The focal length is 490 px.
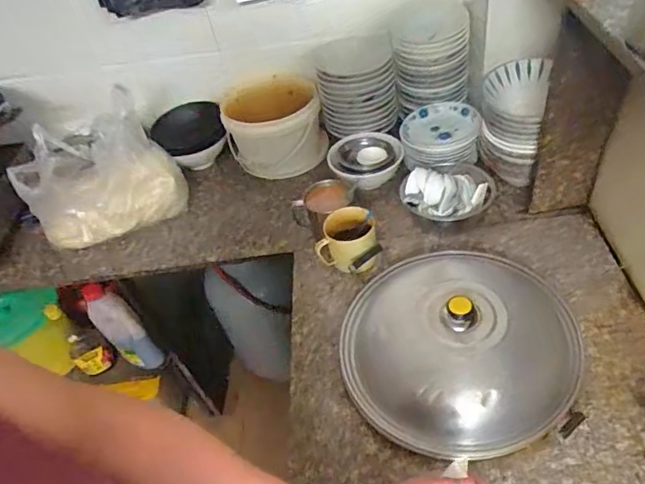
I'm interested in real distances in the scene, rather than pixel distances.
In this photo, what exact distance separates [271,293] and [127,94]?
2.031 ft

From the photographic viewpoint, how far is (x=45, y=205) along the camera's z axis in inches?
44.12

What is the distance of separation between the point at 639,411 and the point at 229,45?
3.887ft

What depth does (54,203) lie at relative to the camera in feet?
3.656

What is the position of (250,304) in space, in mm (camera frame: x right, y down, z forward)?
(-198, 177, 1377)

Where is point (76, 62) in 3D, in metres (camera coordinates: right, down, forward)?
(-0.605, -0.441, 1.331)

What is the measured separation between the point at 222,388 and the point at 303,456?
2.269 feet

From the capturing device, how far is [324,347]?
84.5 centimetres

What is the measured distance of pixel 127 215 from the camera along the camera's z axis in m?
1.134

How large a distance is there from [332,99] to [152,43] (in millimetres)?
450

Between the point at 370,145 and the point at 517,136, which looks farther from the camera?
the point at 370,145

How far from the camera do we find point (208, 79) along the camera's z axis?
1335mm

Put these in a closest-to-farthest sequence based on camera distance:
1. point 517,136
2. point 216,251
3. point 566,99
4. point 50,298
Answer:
point 566,99 < point 517,136 < point 216,251 < point 50,298

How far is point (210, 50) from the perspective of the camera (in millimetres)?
1291

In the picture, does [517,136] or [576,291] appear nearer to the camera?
[576,291]

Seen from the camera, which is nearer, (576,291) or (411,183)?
(576,291)

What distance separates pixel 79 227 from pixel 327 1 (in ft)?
2.505

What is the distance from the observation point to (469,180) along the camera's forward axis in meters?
1.016

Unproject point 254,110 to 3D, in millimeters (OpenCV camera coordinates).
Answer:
(-178, -350, 1368)

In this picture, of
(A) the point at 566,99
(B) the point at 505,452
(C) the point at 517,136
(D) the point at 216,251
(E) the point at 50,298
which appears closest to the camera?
(B) the point at 505,452

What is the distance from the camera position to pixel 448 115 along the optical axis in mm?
1135

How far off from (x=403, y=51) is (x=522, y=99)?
0.935 ft

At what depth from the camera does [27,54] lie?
134.0 cm
